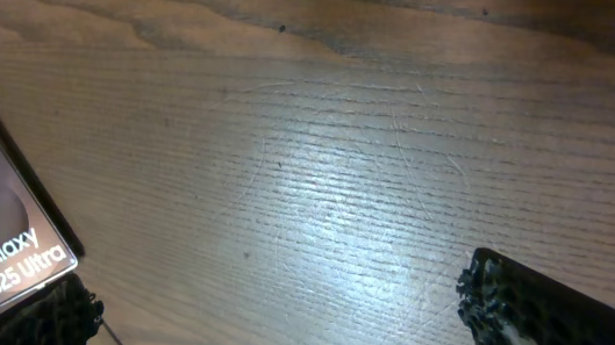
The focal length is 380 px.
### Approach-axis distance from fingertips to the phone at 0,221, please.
14 centimeters

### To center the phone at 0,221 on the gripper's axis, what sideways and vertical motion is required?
left: 18 centimeters; down: 8 centimeters

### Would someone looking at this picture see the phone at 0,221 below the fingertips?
no

